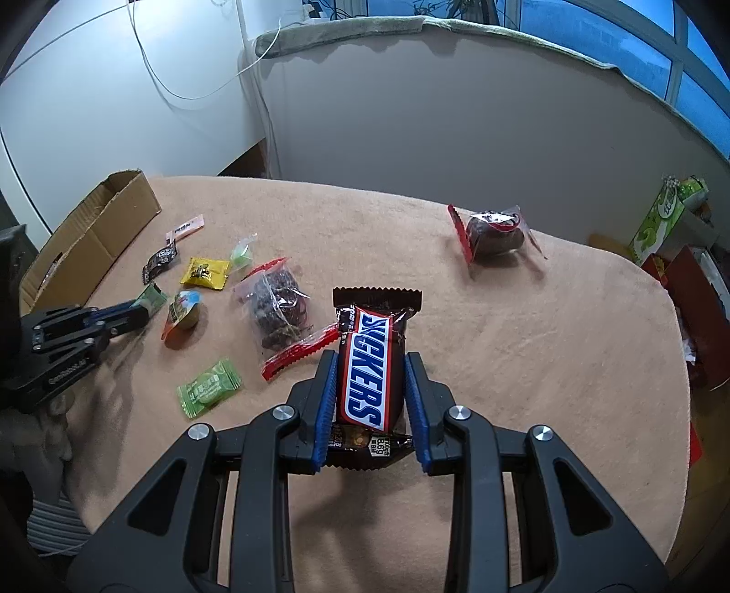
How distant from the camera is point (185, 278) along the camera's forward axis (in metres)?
0.207

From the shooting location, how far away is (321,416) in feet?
0.254

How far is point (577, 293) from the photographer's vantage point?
0.589 ft

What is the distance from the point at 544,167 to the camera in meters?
0.511

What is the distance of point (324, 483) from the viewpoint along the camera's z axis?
12.1 cm

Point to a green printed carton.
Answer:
(662,214)

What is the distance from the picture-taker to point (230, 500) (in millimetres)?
110

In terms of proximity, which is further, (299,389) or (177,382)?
(177,382)

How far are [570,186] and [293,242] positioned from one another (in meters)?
0.652

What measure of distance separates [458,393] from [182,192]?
1.300ft

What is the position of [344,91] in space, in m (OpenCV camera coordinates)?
(-0.054, -0.466, 0.546)

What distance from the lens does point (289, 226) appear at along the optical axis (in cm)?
24.1

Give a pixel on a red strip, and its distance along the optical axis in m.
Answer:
(493, 228), 0.185 m

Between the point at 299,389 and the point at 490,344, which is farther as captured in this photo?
the point at 490,344

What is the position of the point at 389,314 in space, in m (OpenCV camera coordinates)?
(0.010, 0.011, 0.125)

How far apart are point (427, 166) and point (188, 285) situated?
0.604 metres

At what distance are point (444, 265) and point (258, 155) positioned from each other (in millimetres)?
783

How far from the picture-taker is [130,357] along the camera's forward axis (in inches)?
6.55

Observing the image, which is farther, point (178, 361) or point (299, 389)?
point (178, 361)
